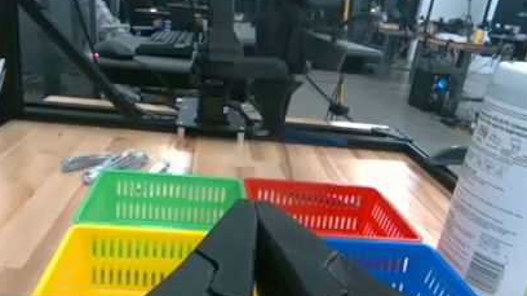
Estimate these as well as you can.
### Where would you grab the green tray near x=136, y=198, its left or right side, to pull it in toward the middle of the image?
right

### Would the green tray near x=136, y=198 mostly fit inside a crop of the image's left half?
yes

